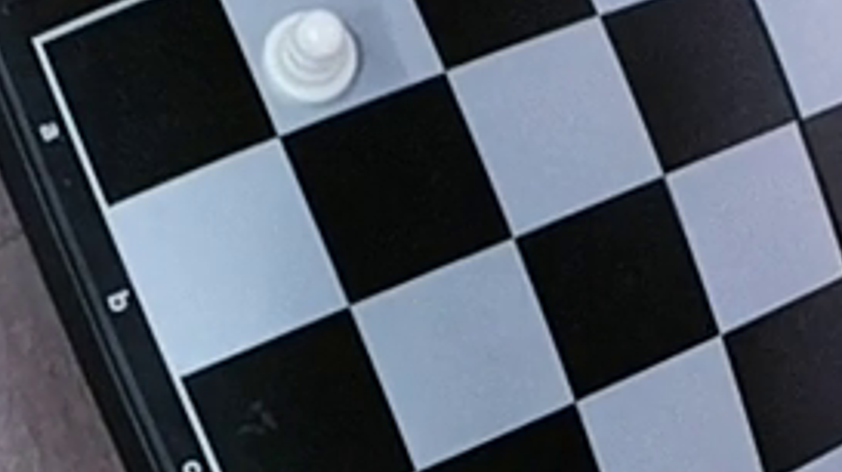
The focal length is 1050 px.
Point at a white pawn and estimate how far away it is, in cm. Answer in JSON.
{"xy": [309, 47], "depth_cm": 15.8}
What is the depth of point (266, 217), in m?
0.177
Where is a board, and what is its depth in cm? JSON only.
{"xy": [763, 205], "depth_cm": 18.2}
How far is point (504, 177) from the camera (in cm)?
17.9
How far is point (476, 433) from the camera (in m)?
0.183
